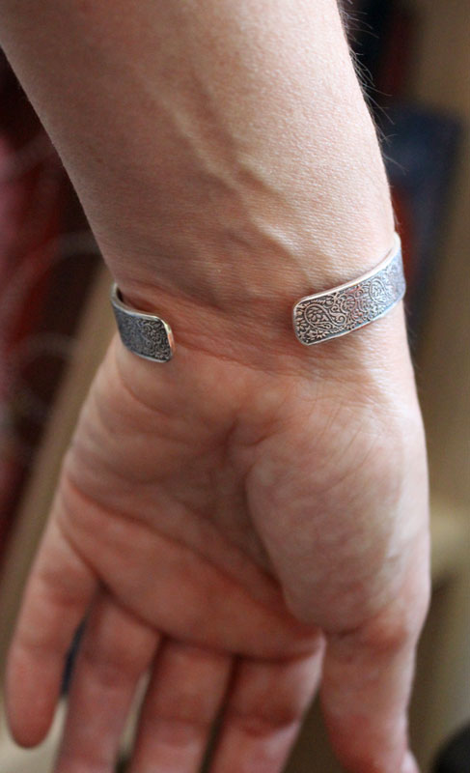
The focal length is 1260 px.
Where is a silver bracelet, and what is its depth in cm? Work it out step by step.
Location: (305, 312)
Opposite edges: (123, 338), (403, 292)
Size in pixels = √((403 − 123)² + (338 − 292)²) = 284 px
Actual size ≈ 5.9 cm
Depth = focal length × actual size ÷ size in pixels = 1260 × 5.9 ÷ 284 = 26.2 cm
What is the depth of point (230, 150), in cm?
24.5
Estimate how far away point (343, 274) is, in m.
0.260
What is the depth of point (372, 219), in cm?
26.3
